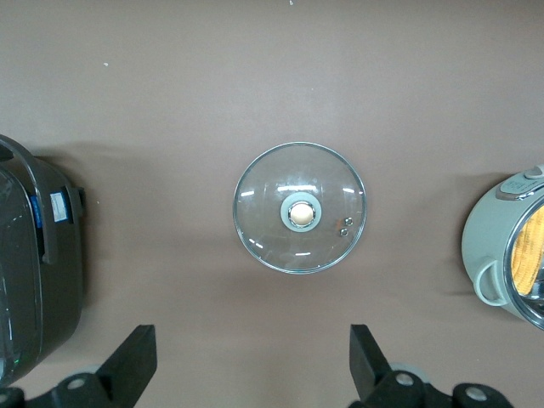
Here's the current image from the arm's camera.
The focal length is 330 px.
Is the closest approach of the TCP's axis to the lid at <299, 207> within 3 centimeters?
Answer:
No.
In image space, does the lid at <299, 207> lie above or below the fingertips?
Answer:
Above.
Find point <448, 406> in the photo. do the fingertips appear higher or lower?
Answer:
Higher.
